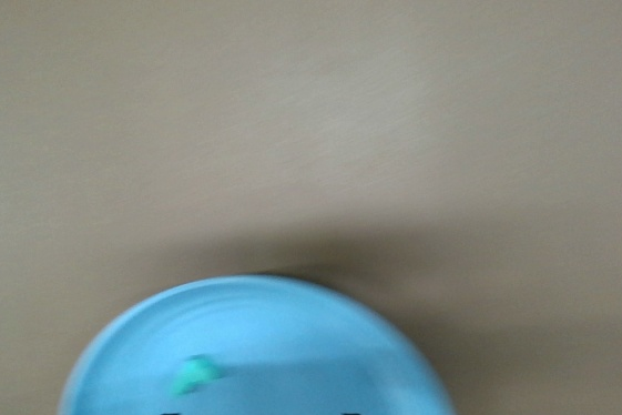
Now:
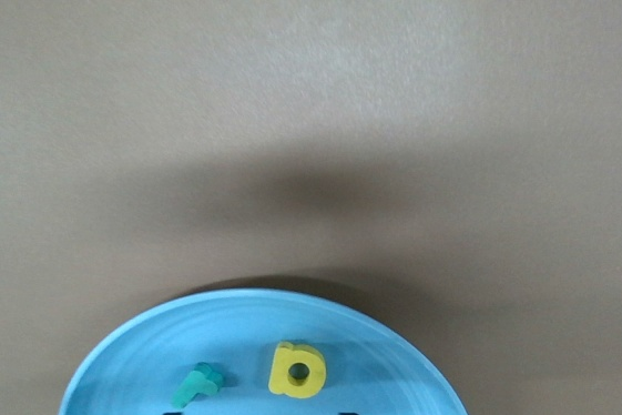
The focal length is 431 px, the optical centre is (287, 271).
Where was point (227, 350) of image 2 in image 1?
[225, 347]
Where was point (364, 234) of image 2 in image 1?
[357, 237]
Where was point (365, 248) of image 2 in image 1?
[358, 250]
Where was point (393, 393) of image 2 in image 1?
[384, 395]
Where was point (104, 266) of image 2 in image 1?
[114, 263]
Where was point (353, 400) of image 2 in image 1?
[345, 402]
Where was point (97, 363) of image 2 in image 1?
[98, 353]
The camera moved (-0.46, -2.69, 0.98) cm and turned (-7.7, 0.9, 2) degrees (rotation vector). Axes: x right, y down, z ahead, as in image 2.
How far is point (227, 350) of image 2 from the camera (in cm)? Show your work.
In image 1: (225, 347)
Lens distortion: small
With the camera's turn undone = (225, 347) rotated by (7.7, -0.9, -2) degrees = (221, 291)
Disparity in y = 291 - 350 = -59 px
Pixels from centre = 291 - 271 = 20 px
Depth = (focal length * move down - pixels from centre * move ahead) / disparity = (431 * (-2.69) - 20 * 0.98) / (-59) = (-1159.39 - 19.6) / (-59) = -1178.99 / (-59) = 20.0 cm
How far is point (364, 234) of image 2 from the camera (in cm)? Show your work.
In image 1: (357, 237)
Lens distortion: small
With the camera's turn undone = (357, 237) rotated by (7.7, -0.9, -2) degrees = (349, 176)
Disparity in y = 176 - 234 = -58 px
Pixels from centre = 176 - 271 = -95 px
Depth = (focal length * move down - pixels from centre * move ahead) / disparity = (431 * (-2.69) - (-95) * 0.98) / (-58) = (-1159.39 - (-93.1)) / (-58) = -1066.29 / (-58) = 18.4 cm
